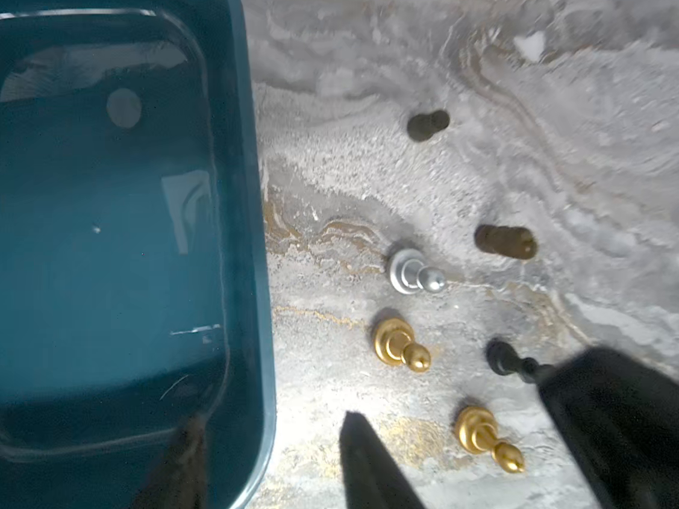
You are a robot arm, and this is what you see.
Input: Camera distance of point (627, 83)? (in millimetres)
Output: 277 millimetres from the camera.
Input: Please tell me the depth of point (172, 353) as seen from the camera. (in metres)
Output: Close to 0.210 metres.
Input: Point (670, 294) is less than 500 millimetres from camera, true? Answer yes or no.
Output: Yes.
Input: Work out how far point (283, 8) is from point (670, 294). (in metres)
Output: About 0.295 metres.
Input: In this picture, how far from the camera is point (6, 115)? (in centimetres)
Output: 17.7 centimetres or so.
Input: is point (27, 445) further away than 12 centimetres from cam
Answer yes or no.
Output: Yes.
